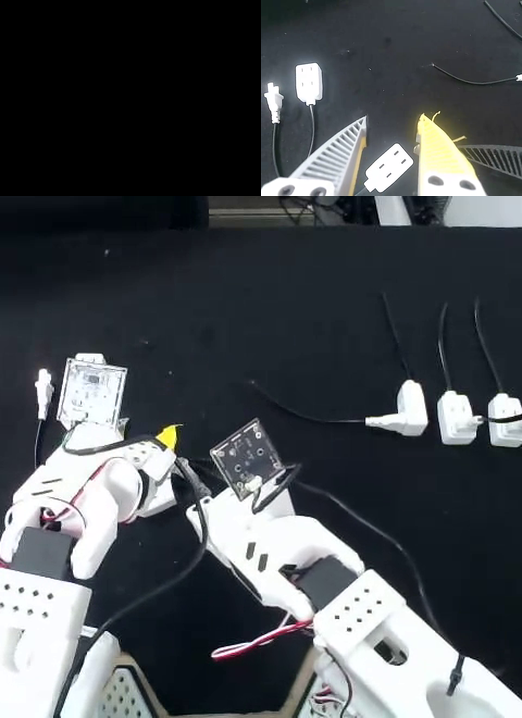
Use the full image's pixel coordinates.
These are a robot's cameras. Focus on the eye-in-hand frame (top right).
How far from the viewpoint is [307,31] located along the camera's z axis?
0.327 metres

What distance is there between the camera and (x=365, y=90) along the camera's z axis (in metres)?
0.270

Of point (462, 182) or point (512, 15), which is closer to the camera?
point (462, 182)

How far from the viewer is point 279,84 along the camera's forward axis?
27.5 centimetres

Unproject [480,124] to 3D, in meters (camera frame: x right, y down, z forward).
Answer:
(0.123, 0.039, 0.244)

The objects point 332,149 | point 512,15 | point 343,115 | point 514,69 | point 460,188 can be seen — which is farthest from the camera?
point 512,15

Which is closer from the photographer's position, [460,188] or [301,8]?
[460,188]

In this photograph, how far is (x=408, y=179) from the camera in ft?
0.702

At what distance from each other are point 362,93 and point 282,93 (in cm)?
11.5

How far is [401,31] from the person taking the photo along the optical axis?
326mm

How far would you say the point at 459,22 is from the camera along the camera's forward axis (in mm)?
336

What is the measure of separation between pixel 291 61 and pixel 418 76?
200mm

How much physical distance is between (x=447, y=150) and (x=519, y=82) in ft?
0.841

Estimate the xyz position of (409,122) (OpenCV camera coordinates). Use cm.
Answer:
(3.0, 3.6, 24.7)

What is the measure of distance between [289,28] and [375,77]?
188 millimetres

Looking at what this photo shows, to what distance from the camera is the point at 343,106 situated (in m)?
0.258

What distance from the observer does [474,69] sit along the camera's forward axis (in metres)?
0.288

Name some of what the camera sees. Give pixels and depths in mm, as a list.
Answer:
- loose white plug [273,100]: 245 mm
- white outlet socket [389,167]: 219 mm
